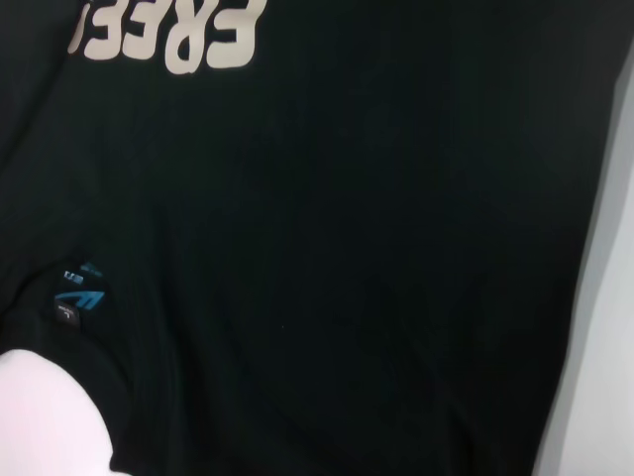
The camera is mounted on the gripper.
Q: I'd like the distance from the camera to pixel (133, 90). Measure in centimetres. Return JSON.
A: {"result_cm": 37}
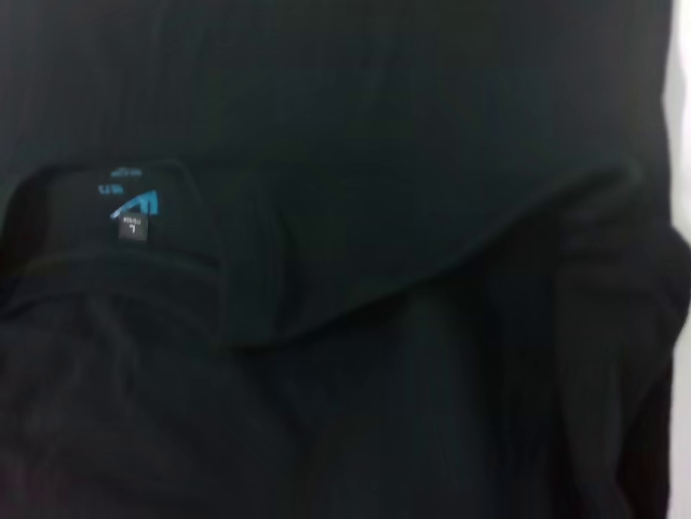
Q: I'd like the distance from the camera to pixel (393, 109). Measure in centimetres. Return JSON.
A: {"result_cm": 29}
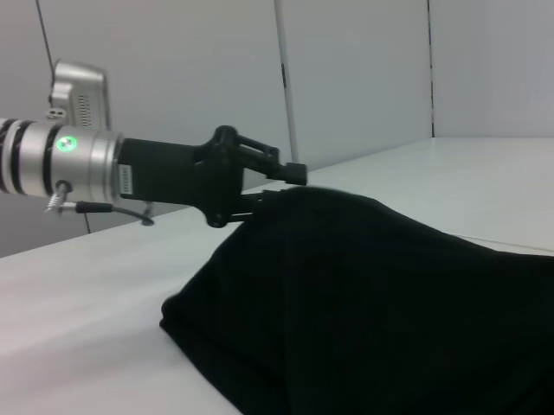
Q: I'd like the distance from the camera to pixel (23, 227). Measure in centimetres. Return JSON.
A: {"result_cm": 85}
